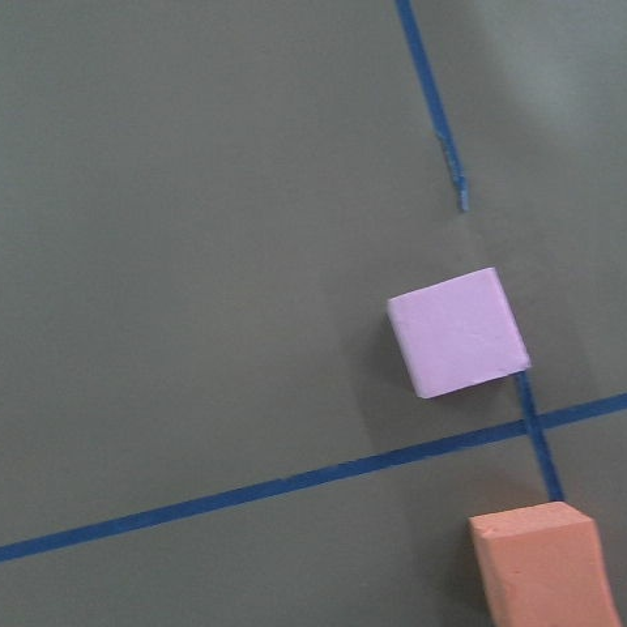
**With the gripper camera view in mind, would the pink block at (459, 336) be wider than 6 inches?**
No.

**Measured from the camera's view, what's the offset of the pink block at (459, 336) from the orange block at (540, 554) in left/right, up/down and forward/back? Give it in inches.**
1.5 to the left, 4.4 up and 0.9 forward

